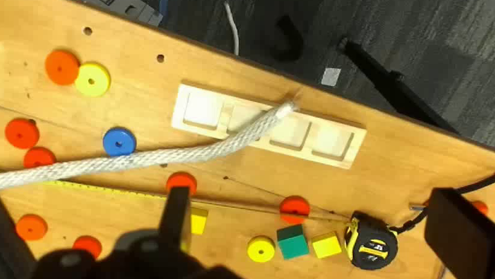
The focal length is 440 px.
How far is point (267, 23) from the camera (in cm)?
133.3
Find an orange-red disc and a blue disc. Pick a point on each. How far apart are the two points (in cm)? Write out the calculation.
Orange-red disc: at (21, 131), depth ≈ 51.2 cm
Blue disc: at (120, 143), depth ≈ 52.0 cm
Offset in the image plane ≈ 11.3 cm
Depth offset = 52.0 - 51.2 = 0.8 cm
Total distance = √(offset in the image plane² + depth offset²) = √(11.3² + 0.8²) = 11.3 cm
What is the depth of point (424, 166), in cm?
53.1
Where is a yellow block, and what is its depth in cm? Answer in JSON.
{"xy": [326, 246], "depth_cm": 57.5}
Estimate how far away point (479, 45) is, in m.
1.358
